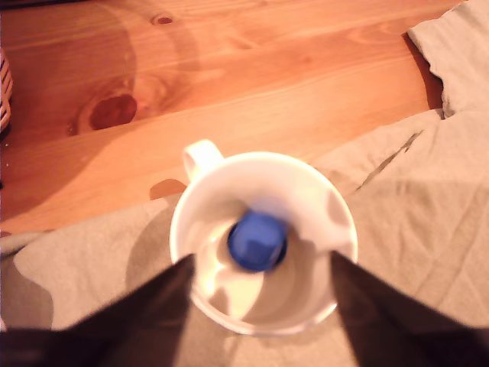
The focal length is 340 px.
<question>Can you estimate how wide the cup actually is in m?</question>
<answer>0.080 m</answer>
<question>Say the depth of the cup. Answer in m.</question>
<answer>0.202 m</answer>
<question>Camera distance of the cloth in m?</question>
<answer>0.256 m</answer>
